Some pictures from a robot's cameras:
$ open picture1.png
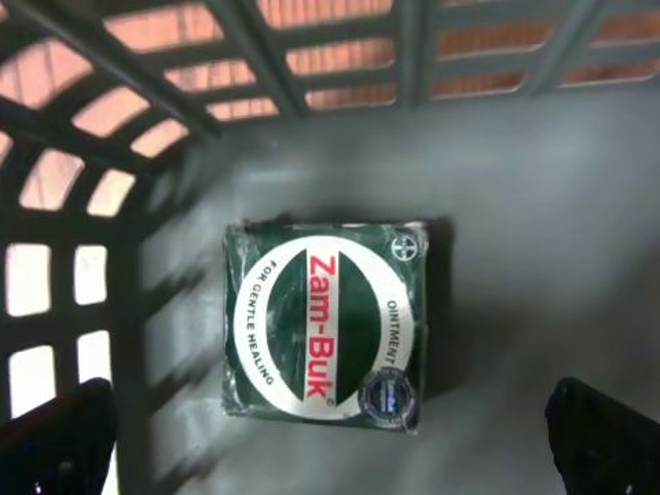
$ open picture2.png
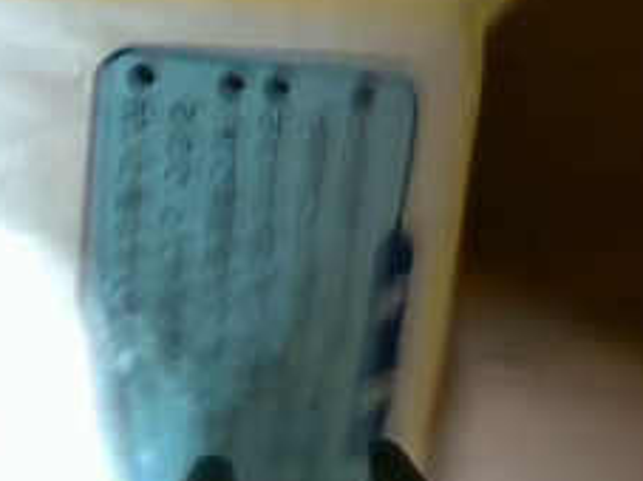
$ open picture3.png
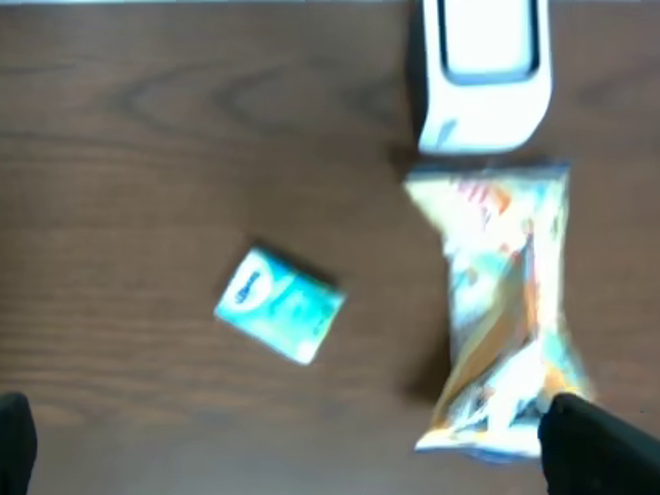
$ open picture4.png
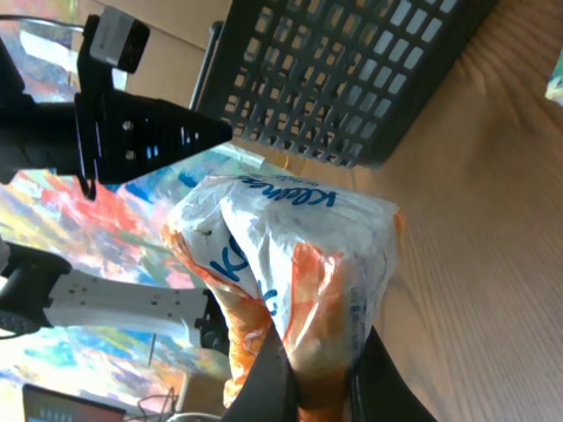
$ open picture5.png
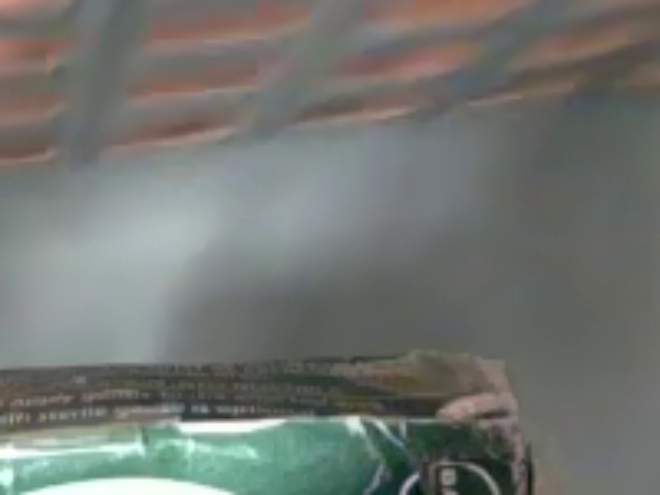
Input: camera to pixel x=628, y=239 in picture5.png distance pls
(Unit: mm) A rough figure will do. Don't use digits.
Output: two hundred fifty-nine millimetres
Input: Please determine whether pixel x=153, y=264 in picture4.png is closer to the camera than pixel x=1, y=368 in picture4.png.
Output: yes
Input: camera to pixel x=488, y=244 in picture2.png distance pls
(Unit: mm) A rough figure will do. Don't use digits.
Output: one hundred twenty-seven millimetres
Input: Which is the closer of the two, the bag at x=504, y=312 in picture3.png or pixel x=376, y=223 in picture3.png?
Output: the bag at x=504, y=312 in picture3.png
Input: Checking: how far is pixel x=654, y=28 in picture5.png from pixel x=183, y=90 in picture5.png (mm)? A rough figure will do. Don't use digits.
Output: eighty-six millimetres
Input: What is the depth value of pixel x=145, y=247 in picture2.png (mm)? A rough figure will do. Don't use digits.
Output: one hundred millimetres
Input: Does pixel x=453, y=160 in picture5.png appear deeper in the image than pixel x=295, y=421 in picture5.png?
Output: yes
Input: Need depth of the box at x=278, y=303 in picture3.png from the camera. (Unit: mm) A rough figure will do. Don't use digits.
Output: three hundred fifty-two millimetres
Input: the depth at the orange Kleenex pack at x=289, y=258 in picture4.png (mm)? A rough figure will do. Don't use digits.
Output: seventy-six millimetres
